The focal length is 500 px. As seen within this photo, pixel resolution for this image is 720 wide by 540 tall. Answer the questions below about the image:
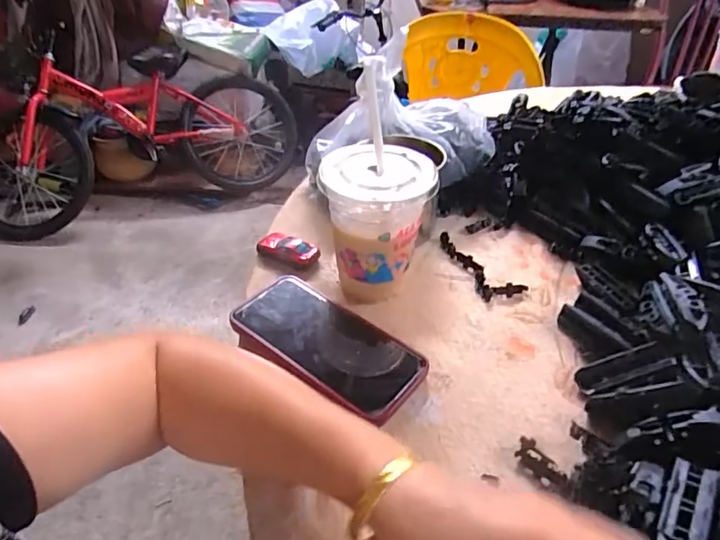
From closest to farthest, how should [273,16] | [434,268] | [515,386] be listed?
1. [515,386]
2. [434,268]
3. [273,16]

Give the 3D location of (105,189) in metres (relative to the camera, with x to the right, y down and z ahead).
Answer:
(-0.979, -0.310, 1.897)

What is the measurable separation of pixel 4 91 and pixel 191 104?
24.39 inches

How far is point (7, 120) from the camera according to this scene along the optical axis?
171.3 cm

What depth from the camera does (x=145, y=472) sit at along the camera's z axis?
110.1cm

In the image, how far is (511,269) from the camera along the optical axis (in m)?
0.499

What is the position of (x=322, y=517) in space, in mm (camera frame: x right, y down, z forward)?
(-23, 151, 305)

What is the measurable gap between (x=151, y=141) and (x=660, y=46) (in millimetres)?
2206

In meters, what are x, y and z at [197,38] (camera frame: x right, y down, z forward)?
(-0.606, -0.864, 1.850)

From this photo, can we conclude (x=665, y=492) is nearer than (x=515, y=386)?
Yes

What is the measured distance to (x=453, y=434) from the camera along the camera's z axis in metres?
0.358

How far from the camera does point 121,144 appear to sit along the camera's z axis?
1815 millimetres

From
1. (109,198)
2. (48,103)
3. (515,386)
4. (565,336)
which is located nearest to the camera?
(515,386)

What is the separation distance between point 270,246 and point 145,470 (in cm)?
84.9

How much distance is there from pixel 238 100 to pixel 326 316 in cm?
170.3

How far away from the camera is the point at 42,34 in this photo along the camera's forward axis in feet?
5.259

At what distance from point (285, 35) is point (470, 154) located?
1.719 metres

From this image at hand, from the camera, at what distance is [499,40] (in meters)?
1.459

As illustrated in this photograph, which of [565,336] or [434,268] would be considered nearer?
[565,336]

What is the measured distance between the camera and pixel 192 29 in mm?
1853

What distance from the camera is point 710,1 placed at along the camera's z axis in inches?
77.97

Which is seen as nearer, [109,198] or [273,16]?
[109,198]

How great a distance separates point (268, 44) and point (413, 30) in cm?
82.4
